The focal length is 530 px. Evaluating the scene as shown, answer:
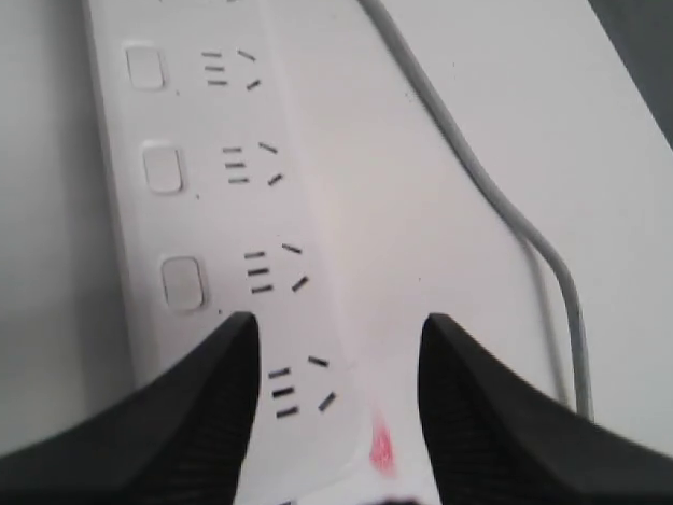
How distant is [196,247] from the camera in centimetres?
18.2

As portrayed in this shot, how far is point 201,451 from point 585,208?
29.4cm

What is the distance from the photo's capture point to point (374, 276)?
24.0 centimetres

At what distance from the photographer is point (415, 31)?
0.299m

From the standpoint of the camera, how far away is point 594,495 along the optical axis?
5.3 cm

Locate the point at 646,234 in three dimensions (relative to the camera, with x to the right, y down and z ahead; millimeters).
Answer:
(190, -11, 329)

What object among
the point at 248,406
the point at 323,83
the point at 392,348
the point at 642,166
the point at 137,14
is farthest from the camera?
the point at 642,166

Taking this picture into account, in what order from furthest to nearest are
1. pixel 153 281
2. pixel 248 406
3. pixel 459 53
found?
1. pixel 459 53
2. pixel 153 281
3. pixel 248 406

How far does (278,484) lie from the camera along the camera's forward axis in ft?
0.558

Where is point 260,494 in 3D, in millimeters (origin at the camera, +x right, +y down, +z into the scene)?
(-23, 74, 167)

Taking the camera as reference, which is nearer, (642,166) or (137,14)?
(137,14)

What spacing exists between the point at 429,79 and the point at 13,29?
19.7 cm

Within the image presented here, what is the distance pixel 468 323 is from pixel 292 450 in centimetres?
11.5

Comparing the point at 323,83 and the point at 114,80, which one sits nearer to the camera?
the point at 114,80

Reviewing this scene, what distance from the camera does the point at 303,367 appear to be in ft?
0.606

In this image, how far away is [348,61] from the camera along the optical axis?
0.272 m

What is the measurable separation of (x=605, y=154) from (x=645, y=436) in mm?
167

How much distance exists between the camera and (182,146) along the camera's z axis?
0.190 m

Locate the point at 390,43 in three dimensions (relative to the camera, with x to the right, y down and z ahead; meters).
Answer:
(0.030, -0.115, 0.288)

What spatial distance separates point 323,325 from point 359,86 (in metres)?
0.137

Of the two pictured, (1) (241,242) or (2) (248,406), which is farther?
(1) (241,242)

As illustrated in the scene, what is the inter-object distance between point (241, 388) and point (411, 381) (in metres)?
0.144

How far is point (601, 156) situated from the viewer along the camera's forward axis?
0.334m
